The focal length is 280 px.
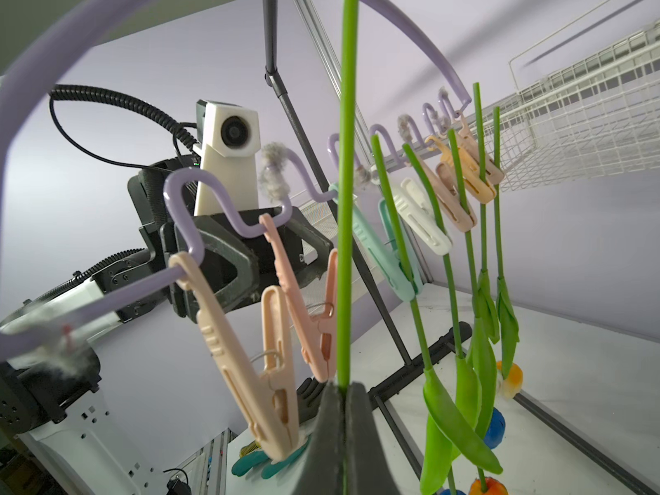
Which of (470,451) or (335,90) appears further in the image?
(335,90)

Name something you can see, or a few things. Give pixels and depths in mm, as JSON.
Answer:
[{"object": "tulip", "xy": [345, 215], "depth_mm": 87}]

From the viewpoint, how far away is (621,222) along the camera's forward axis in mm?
383

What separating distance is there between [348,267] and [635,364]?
550mm

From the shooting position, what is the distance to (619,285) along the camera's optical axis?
1.388 ft

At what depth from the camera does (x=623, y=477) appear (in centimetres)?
29.6

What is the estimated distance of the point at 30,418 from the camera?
36.9cm

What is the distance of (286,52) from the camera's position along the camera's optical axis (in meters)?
0.77

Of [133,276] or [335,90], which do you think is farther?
[335,90]

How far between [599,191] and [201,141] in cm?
52.5

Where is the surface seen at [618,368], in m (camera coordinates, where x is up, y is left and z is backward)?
(-0.167, -0.427, -0.392)

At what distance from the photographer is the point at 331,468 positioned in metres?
0.06

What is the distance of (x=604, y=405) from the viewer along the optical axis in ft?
1.20

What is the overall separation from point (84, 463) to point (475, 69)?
0.81 metres

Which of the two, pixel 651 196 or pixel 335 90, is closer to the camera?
pixel 651 196

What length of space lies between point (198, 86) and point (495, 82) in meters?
0.68

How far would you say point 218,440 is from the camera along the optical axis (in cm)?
75.7

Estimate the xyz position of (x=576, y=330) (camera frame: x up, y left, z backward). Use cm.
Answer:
(-13.8, -44.1, -47.8)
